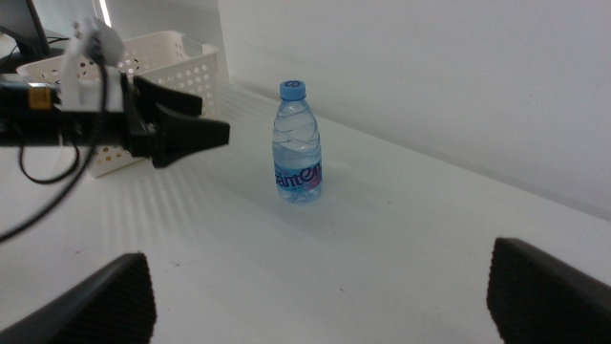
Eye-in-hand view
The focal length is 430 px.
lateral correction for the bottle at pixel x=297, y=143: Left.
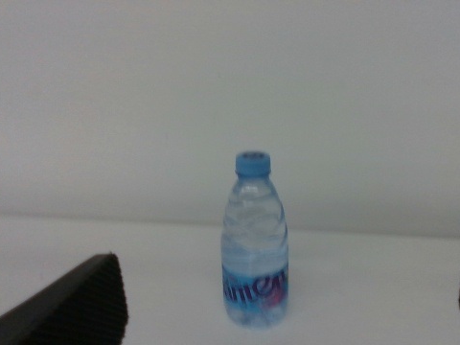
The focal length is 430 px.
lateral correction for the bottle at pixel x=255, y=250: Left.
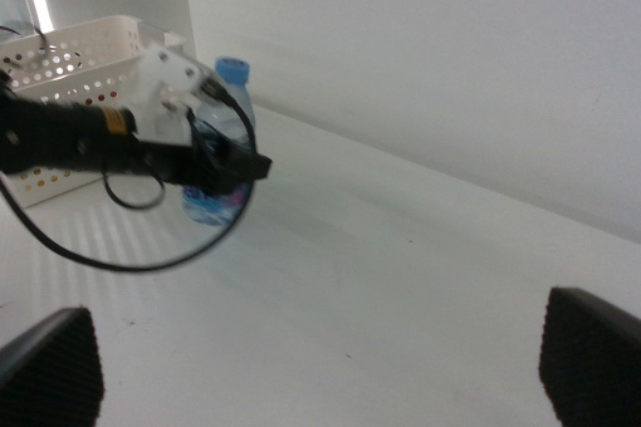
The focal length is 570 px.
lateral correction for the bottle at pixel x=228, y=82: Left.
